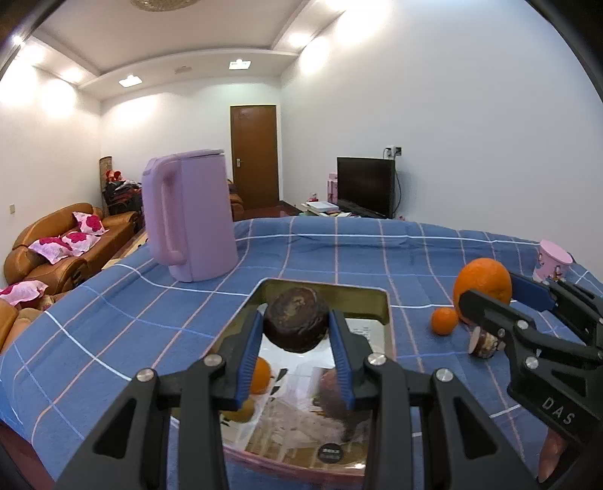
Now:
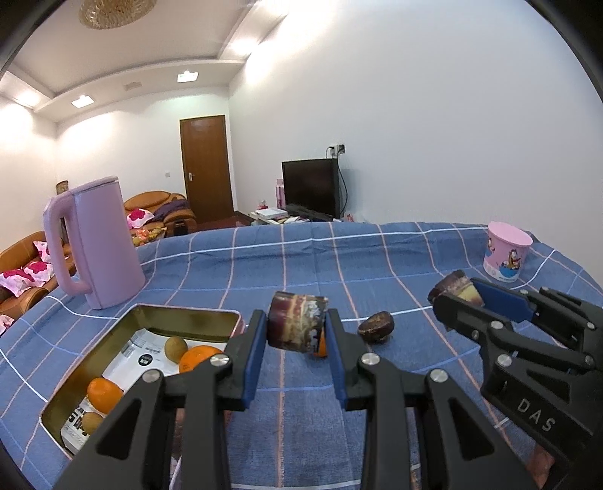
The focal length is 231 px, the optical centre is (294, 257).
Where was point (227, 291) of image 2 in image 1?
[337, 274]
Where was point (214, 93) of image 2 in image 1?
[265, 83]
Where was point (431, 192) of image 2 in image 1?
[482, 204]
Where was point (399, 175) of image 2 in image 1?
[453, 184]
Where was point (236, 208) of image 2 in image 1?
[281, 198]
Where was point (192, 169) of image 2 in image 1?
[241, 156]
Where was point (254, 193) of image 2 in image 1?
[303, 185]
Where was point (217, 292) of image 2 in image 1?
[327, 274]
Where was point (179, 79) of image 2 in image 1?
[231, 67]
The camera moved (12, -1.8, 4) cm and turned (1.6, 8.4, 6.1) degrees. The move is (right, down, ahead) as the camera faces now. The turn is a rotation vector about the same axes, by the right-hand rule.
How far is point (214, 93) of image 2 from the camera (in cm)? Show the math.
Match in image 1: (265, 83)
Lens distortion: too large to triangulate
Estimated depth ≈ 338.7 cm
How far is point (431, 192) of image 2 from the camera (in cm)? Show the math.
Match in image 1: (482, 204)
Lens distortion: too large to triangulate
Estimated depth ≈ 105.2 cm
